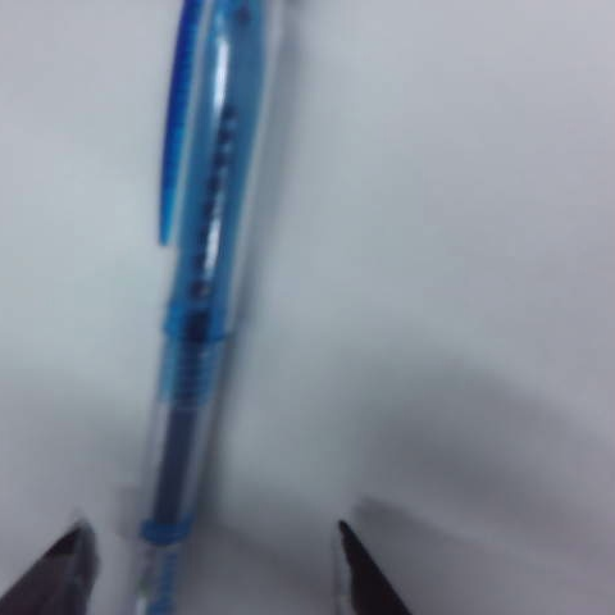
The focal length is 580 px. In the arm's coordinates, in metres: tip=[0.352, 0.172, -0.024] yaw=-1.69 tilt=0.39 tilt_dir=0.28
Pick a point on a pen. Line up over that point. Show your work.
Pen: at (217, 83)
Spot straight below the gripper: (236, 479)
Offset right in the picture: about 0.000 m
Offset up in the picture: about 0.069 m
Picture right, in the arm's axes = (cos(yaw), sin(yaw)) = (cos(-1.69), sin(-1.69)) = (-0.119, -0.993)
Picture up, in the arm's axes = (-sin(yaw), cos(yaw)) = (0.993, -0.119)
Move = offset right * picture right + offset up * picture up = 0.000 * (-0.119, -0.993) + 0.069 * (0.993, -0.119) = (0.069, -0.008) m
New position = tip + move = (0.352, 0.172) + (0.069, -0.008) = (0.421, 0.164) m
Distance to move = sqrt(0.069^2 + (-0.008)^2) = 0.069 m
Lined up already (within 0.02 m)? 0.069 >= 0.02, so no
